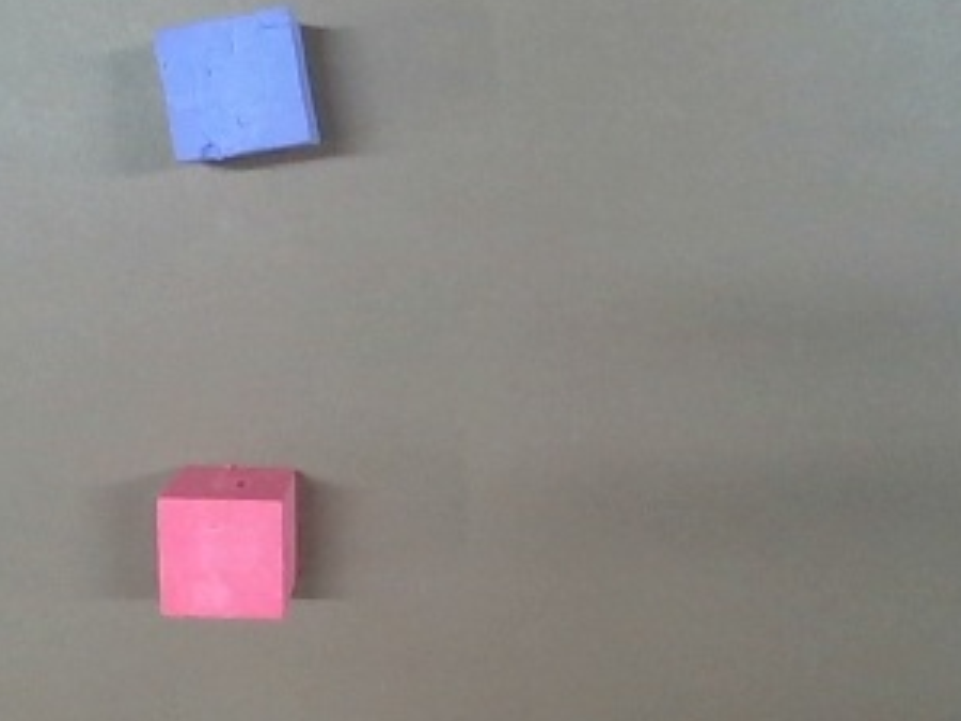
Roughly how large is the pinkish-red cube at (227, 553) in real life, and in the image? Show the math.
Actual size ≈ 7.6 cm
Endpoints: (227, 466), (227, 616)
Apparent size = 616 - 466 = 150 px
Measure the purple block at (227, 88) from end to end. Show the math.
Actual size ≈ 6.2 cm
Endpoints: (167, 99), (306, 75)
Apparent size = sqrt((306 - 167)^2 + (99 - 75)^2) = 141 px
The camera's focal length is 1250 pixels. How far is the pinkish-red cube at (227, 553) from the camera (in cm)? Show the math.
Distance = focal length * actual size / apparent size = 1250 * 7.6 / 150 = 63.3 cm
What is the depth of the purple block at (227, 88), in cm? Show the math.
Distance = focal length * actual size / apparent size = 1250 * 6.2 / 141 = 55.0 cm
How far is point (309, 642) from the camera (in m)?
0.65
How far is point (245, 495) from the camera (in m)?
0.59
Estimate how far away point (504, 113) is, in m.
0.60
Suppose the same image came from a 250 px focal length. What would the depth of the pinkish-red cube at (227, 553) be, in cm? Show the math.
Distance = focal length * actual size / apparent size = 250 * 7.6 / 150 = 12.7 cm
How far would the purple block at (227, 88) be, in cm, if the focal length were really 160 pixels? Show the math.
Distance = focal length * actual size / apparent size = 160 * 6.2 / 141 = 7.0 cm
